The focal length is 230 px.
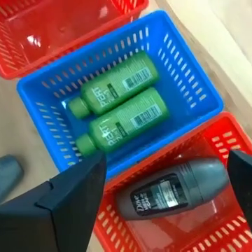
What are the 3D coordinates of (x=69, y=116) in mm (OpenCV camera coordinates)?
(-61, -10, 259)

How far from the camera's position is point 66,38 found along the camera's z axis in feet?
0.902

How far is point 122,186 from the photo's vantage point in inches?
8.81

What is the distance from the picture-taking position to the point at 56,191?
70 mm

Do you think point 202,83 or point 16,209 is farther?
point 202,83

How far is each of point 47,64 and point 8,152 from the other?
11.1 cm

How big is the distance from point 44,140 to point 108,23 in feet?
0.392

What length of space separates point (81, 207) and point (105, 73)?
0.181 m

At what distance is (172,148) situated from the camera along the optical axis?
0.193 meters

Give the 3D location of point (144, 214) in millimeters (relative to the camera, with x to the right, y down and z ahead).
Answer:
(18, 84, 215)

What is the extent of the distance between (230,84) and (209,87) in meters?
0.076

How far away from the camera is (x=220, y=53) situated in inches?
10.34

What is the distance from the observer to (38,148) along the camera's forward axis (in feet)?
0.851

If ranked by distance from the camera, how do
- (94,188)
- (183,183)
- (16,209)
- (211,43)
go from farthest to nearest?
(211,43)
(183,183)
(94,188)
(16,209)

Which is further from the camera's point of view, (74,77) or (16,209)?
(74,77)

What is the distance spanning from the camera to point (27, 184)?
25.5cm

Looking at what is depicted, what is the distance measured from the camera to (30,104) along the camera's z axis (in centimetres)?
20.5
